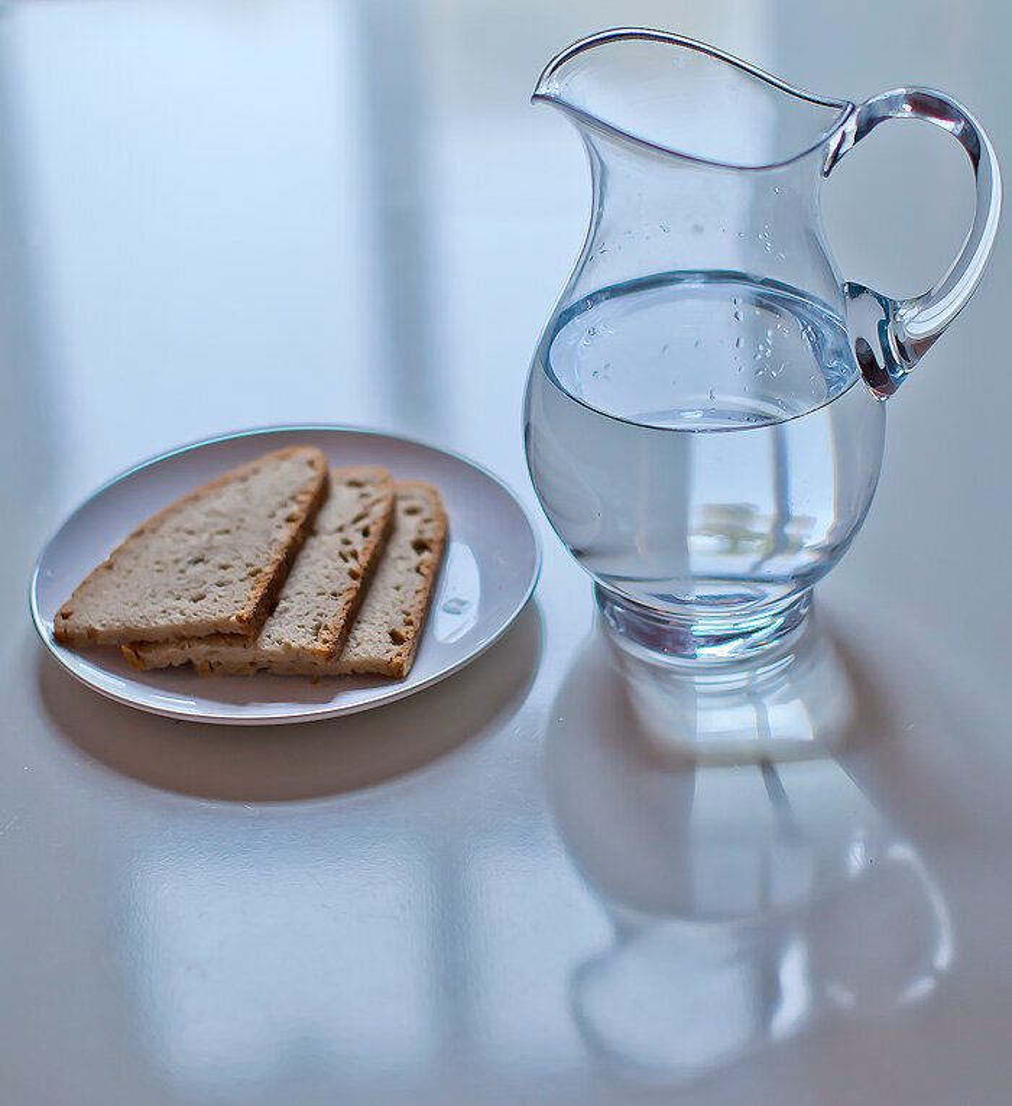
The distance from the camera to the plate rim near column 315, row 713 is 70.9 cm.
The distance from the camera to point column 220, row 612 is 73.9 cm.
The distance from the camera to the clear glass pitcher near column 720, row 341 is 73.2 cm.
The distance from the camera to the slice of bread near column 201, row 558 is 77.9 cm.
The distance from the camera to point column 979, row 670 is 75.0 cm.
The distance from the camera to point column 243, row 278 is 104.7 cm.
